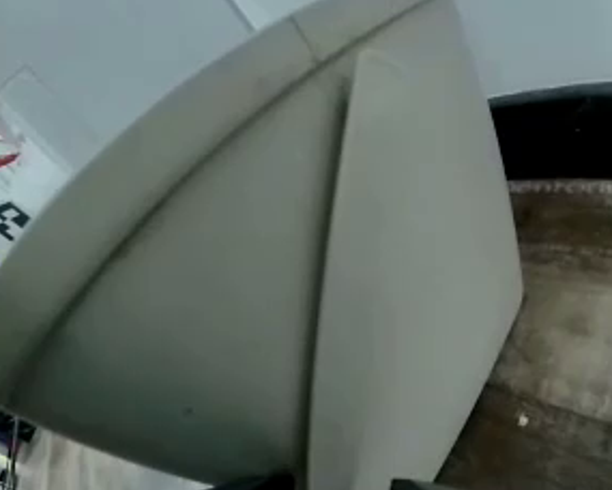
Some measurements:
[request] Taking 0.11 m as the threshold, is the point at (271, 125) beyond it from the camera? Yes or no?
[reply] No.
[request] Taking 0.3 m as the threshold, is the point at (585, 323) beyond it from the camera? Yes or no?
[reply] No.
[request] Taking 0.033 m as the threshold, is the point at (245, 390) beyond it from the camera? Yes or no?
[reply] Yes.
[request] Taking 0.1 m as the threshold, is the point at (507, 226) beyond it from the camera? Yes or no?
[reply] Yes.
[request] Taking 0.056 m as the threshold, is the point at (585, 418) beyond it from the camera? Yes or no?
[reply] Yes.
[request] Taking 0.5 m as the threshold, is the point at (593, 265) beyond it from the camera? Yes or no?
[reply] No.
